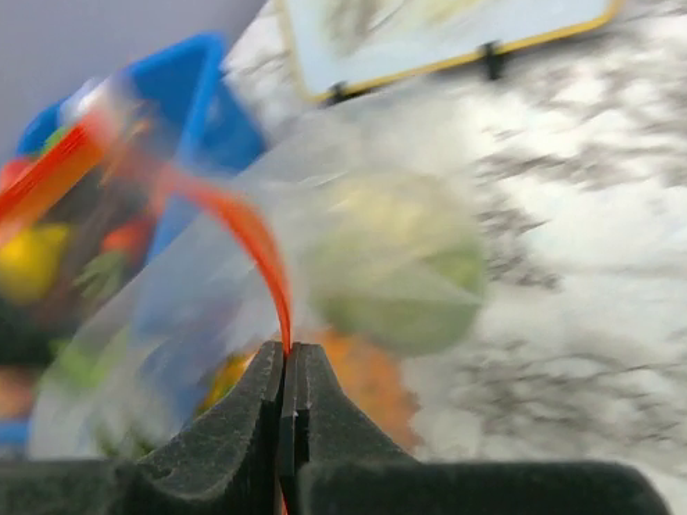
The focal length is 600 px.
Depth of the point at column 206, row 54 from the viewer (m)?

Estimated at 0.578 m.

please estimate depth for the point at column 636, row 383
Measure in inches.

It's roughly 14.2 in from the lens.

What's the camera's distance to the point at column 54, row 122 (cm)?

Maybe 69.2 cm.

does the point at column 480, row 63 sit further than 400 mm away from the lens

Yep

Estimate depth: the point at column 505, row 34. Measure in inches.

The point at column 505, row 34 sits about 19.8 in away.

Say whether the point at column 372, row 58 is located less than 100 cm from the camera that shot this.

Yep

